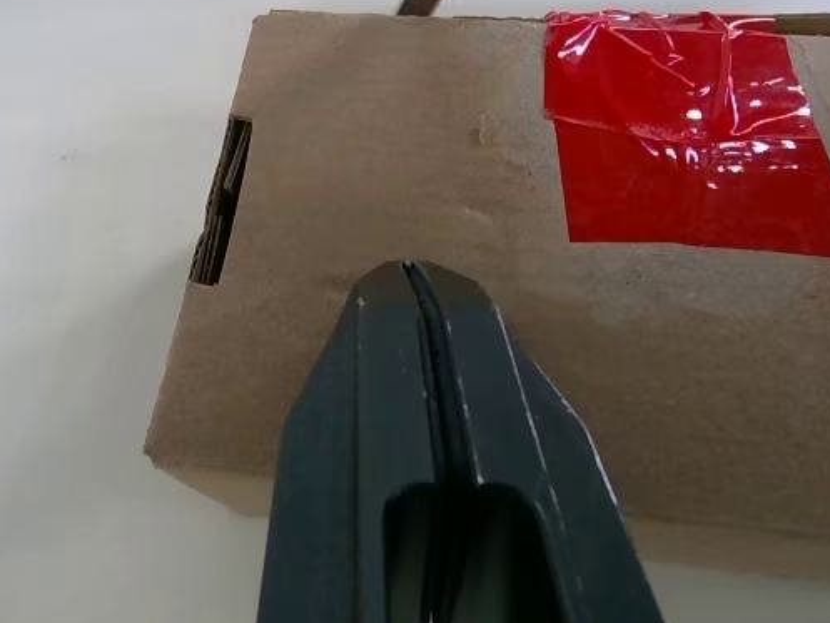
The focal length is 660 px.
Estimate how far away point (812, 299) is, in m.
0.095
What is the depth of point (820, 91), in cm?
11.8
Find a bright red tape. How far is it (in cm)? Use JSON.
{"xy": [687, 137], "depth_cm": 11.3}
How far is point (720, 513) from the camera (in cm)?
8.1
